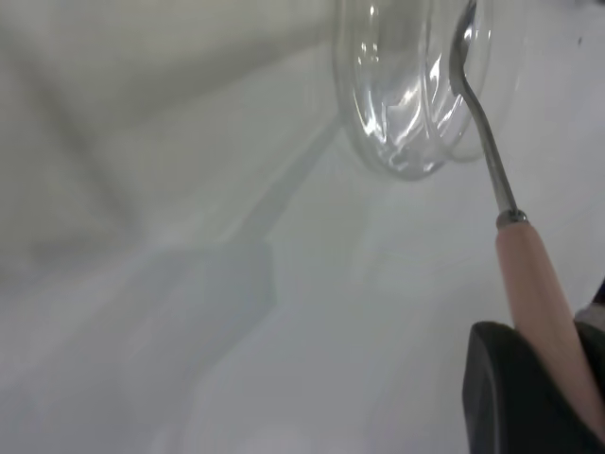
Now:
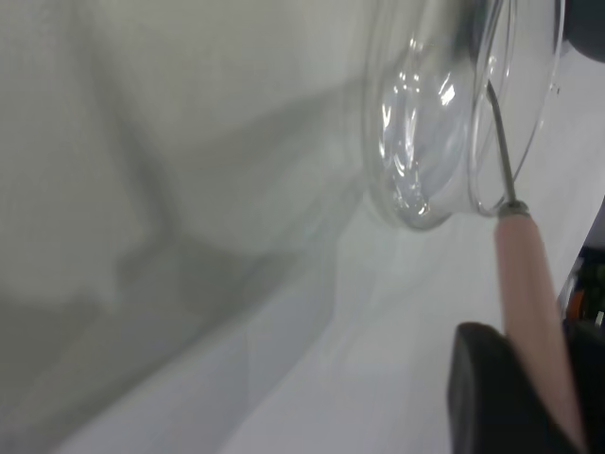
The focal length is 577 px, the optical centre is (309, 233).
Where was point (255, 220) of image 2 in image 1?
[256, 179]
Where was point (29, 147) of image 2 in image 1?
[77, 133]
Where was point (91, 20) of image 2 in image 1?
[109, 44]
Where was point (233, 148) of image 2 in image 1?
[230, 123]
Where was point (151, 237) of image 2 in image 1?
[171, 193]
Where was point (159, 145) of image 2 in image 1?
[169, 125]
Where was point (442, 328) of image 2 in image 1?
[468, 274]
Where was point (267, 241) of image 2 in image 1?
[269, 195]
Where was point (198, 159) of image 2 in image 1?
[202, 134]
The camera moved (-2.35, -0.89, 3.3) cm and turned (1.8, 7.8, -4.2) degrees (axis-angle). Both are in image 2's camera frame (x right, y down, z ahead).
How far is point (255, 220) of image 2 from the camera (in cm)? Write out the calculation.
In image 1: (256, 179)
Lens distortion: small
With the camera's turn undone = (256, 179) rotated by (-1.8, -7.8, 4.2) degrees = (179, 190)
Shift in x = 179 - 255 = -76 px
Pixels from centre = 179 - 309 = -130 px
Depth = (focal length * move right - pixels from centre * move ahead) / shift = (577 * (-2.35) - (-130) * 3.3) / (-76) = (-1355.95 - (-429)) / (-76) = -926.95 / (-76) = 12.2 cm
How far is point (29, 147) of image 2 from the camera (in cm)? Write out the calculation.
In image 1: (77, 133)
Lens distortion: small
With the camera's turn undone = (77, 133) rotated by (-1.8, -7.8, 4.2) degrees = (-10, 125)
Shift in x = -10 - 29 = -39 px
Pixels from centre = -10 - 309 = -319 px
Depth = (focal length * move right - pixels from centre * move ahead) / shift = (577 * (-2.35) - (-319) * 3.3) / (-39) = (-1355.95 - (-1052.7)) / (-39) = -303.25 / (-39) = 7.8 cm
